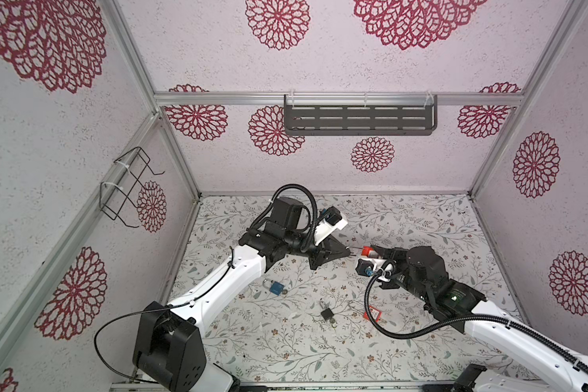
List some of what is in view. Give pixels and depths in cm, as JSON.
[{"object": "black padlock", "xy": [327, 313], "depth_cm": 90.7}, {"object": "blue padlock", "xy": [277, 288], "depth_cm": 95.7}]
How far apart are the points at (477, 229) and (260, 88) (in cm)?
93.1
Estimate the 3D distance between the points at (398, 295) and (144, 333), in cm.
72.6
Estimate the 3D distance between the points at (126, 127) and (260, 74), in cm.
41.4
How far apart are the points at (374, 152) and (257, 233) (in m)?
0.695
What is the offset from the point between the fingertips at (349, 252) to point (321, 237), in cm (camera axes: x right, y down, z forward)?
-7.0, -4.2, -6.7
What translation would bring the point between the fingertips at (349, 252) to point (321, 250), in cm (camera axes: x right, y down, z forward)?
-7.0, -1.4, -8.2
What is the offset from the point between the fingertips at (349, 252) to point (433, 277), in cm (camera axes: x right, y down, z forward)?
14.6, 2.8, -17.7
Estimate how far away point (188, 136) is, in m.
1.057
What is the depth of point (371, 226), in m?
1.132
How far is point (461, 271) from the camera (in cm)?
101.2
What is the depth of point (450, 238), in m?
1.097
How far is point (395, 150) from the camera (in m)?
1.136
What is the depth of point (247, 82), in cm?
91.1
